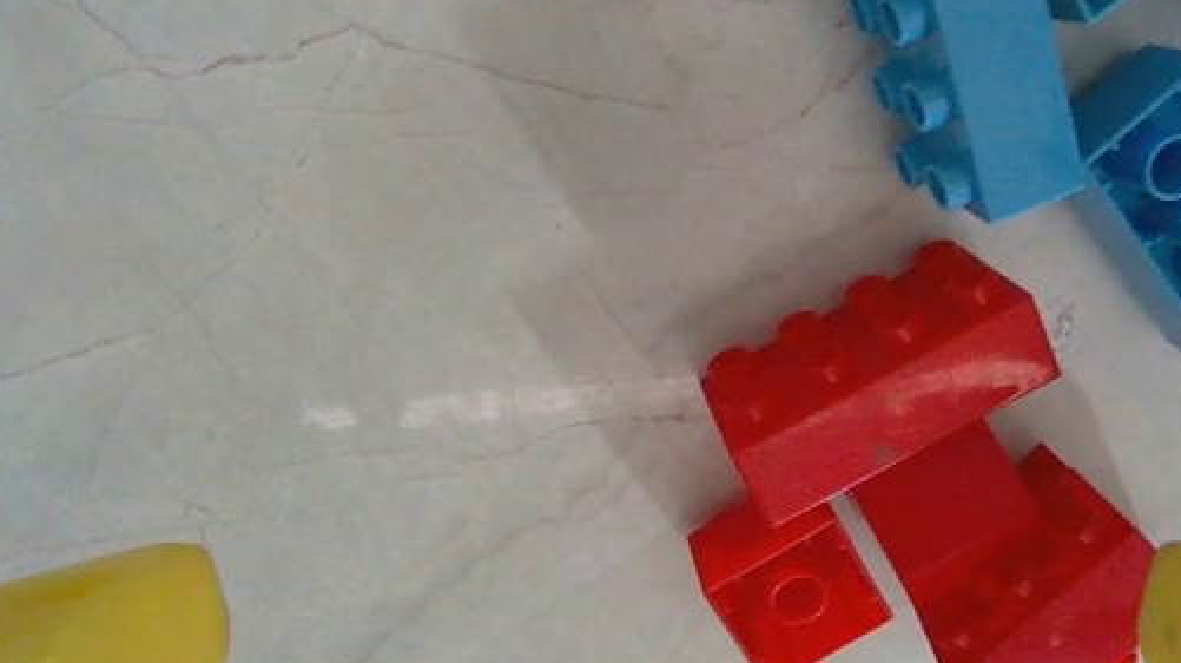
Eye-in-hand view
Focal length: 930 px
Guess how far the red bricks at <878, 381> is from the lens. 17.0 cm
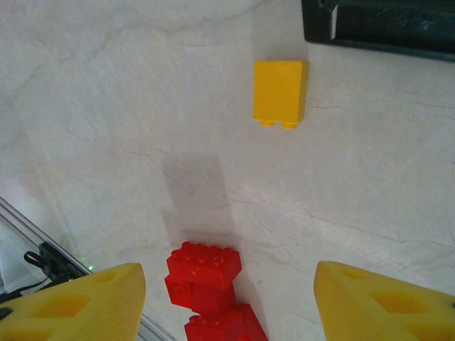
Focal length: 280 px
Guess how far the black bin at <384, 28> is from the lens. 12.3 cm
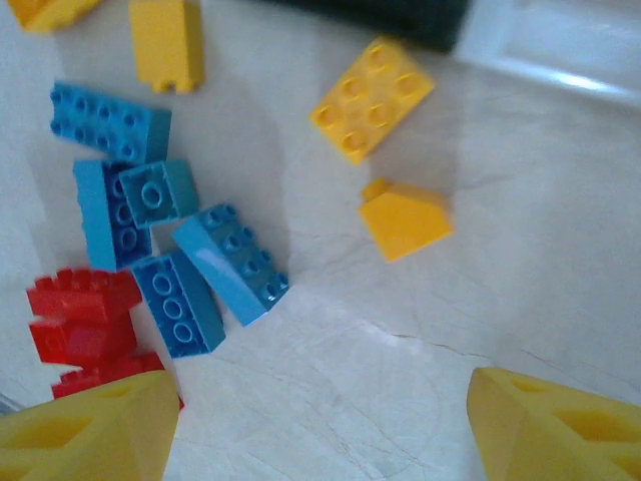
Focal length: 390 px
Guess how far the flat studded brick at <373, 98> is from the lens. 16.9 cm
